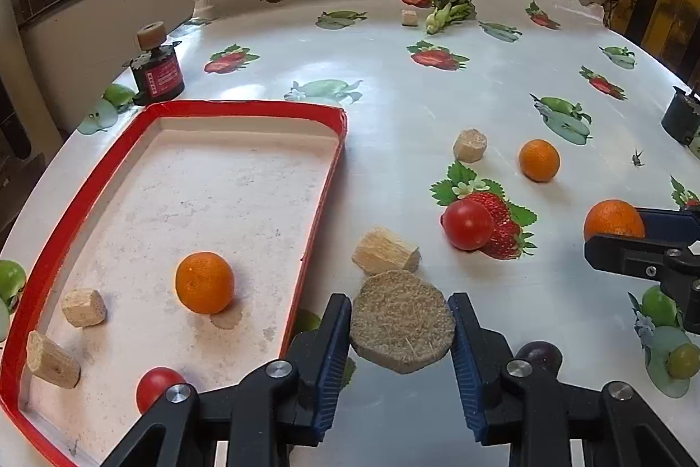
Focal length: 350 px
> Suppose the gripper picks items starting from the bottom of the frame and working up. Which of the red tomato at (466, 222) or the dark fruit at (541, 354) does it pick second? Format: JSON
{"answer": "the red tomato"}
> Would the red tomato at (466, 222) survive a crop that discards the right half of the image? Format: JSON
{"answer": "no"}
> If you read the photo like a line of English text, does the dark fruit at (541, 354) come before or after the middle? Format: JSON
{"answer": "after"}
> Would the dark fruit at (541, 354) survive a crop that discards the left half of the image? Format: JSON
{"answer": "yes"}
